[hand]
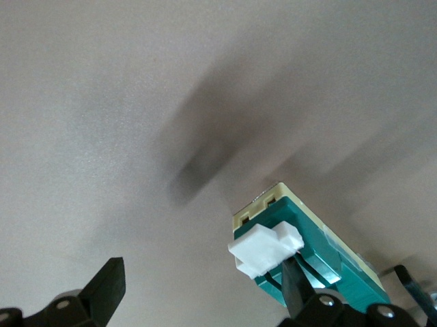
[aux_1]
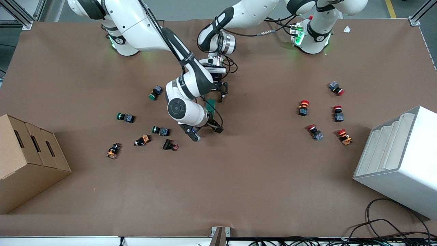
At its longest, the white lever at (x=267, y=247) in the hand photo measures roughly four centimetres.
